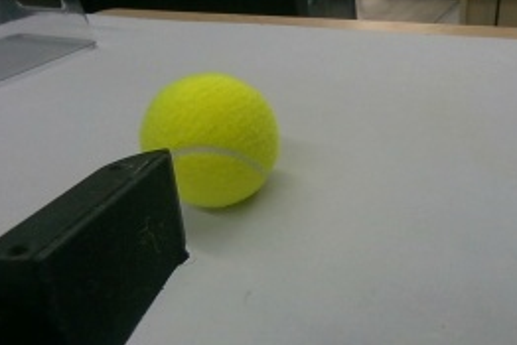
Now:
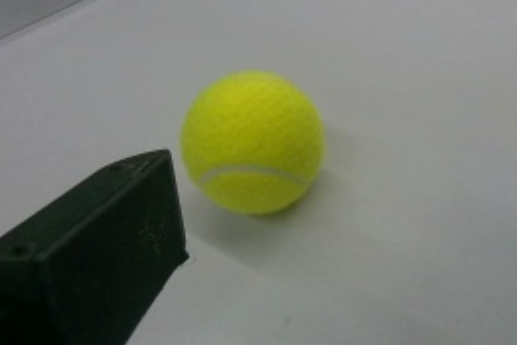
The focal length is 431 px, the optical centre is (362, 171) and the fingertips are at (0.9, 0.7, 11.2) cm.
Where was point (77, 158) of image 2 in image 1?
[36, 187]
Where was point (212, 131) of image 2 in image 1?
[169, 116]
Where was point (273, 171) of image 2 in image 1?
[229, 152]
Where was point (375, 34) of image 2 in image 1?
[328, 69]
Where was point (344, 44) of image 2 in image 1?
[299, 79]
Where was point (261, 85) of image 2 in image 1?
[217, 78]
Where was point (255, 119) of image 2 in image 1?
[211, 104]
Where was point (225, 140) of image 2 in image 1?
[183, 124]
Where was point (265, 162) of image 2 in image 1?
[221, 143]
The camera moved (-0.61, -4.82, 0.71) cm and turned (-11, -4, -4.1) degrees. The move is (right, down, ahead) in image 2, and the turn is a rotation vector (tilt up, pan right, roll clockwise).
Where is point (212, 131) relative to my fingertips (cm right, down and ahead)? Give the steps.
Match in image 1: (169, 116)
Lens distortion: small
With the camera's turn undone = (169, 116) rotated by (11, 4, 4.1) degrees = (204, 18)
Shift in y = 18 - 131 = -113 px
Pixels from centre = 18 - 171 = -153 px
Depth = (focal length * move down - pixels from centre * move ahead) / shift = (431 * (-4.82) - (-153) * 0.71) / (-113) = (-2077.42 - (-108.63)) / (-113) = -1968.79 / (-113) = 17.4 cm
Right of the camera = (x - centre x) * depth / focal length = (212 - 362) * 17.4 / 431 = -6.1 cm
Down from the camera = (y - centre y) * depth / focal length = (131 - 171) * 17.4 / 431 = -1.6 cm
From the fingertips = (right, down, depth) - fingertips = (-6.1, -1.6, 17.4) - (0.9, 0.7, 11.2) = (-7.0, -2.3, 6.2) cm
Between the fingers? no
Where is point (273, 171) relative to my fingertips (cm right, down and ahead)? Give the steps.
Match in image 1: (229, 152)
Lens distortion: small
With the camera's turn undone = (229, 152) rotated by (11, 4, 4.1) degrees = (263, 60)
Shift in y = 60 - 171 = -111 px
Pixels from centre = 60 - 171 = -111 px
Depth = (focal length * move down - pixels from centre * move ahead) / shift = (431 * (-4.82) - (-111) * 0.71) / (-111) = (-2077.42 - (-78.81)) / (-111) = -1998.61 / (-111) = 18.0 cm
Right of the camera = (x - centre x) * depth / focal length = (273 - 362) * 18.0 / 431 = -3.7 cm
Down from the camera = (y - centre y) * depth / focal length = (171 - 171) * 18.0 / 431 = 0.0 cm
From the fingertips = (right, down, depth) - fingertips = (-3.7, 0.0, 18.0) - (0.9, 0.7, 11.2) = (-4.6, -0.7, 6.8) cm
Between the fingers? no
